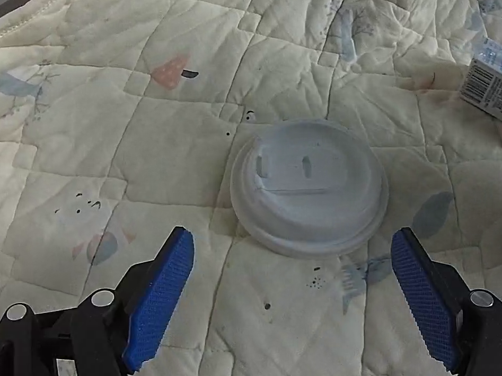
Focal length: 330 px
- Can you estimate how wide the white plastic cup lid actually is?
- 92 mm
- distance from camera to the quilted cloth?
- 194 mm
